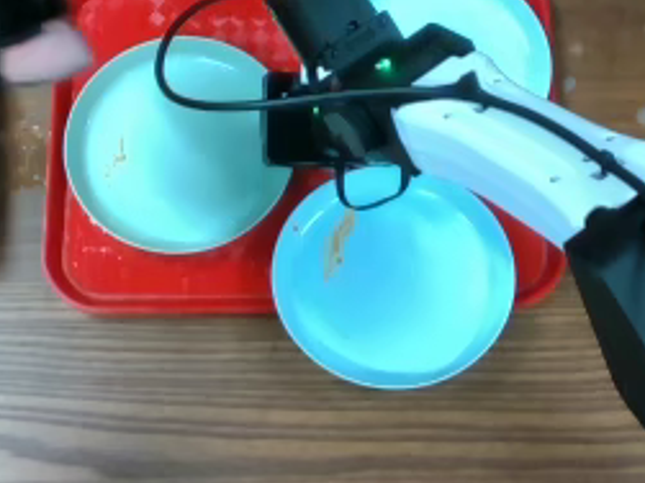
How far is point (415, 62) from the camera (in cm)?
67.2
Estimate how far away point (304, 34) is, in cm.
74.7
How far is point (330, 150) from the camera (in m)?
0.824
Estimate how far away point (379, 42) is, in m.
0.732
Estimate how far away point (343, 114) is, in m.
0.686
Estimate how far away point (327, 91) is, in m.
0.803
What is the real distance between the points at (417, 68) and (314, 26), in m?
0.097
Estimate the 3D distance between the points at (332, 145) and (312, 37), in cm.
9.4
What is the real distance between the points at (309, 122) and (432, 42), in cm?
16.2
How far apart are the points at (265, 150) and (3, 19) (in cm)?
22.4
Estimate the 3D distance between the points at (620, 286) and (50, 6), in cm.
37.1
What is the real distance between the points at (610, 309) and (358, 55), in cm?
28.2
